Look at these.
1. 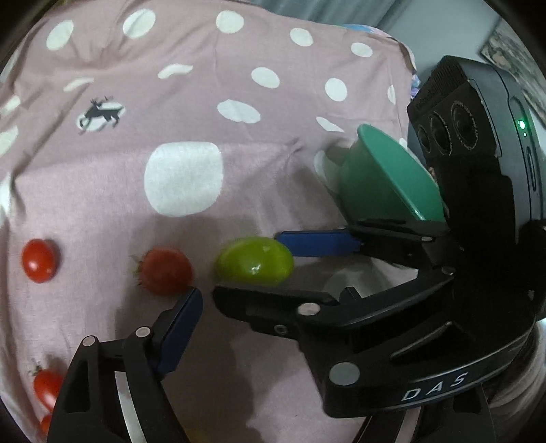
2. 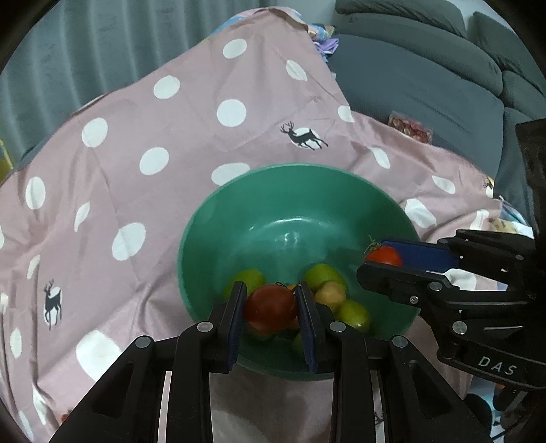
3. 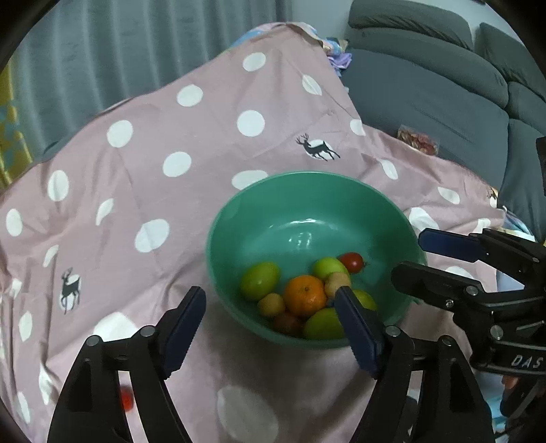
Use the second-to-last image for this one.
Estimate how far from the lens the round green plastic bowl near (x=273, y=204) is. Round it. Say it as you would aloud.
twenty-four centimetres
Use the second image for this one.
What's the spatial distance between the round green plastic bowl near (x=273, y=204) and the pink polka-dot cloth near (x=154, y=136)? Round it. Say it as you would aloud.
thirty-four centimetres
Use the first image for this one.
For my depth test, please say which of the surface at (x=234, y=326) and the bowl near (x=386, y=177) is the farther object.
the bowl near (x=386, y=177)
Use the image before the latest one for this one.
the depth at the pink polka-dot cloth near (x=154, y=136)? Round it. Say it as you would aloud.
thirty-seven centimetres
